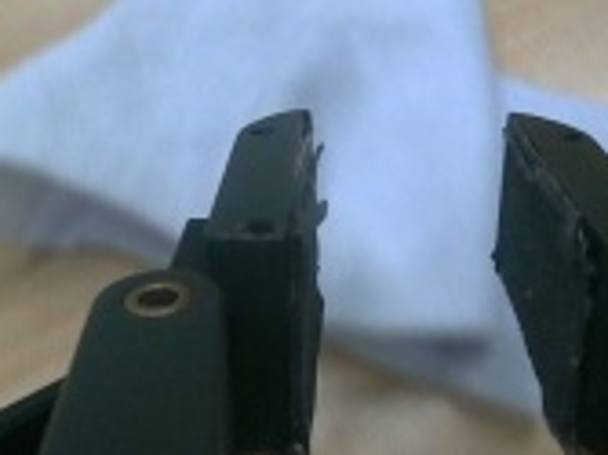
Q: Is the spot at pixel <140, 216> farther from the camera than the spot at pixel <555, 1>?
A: no
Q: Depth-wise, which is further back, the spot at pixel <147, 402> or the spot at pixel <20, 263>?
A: The spot at pixel <20, 263> is the more distant one.
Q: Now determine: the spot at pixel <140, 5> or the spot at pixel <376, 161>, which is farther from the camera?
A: Probably the spot at pixel <140, 5>.
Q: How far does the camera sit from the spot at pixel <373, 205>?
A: Around 150 mm.
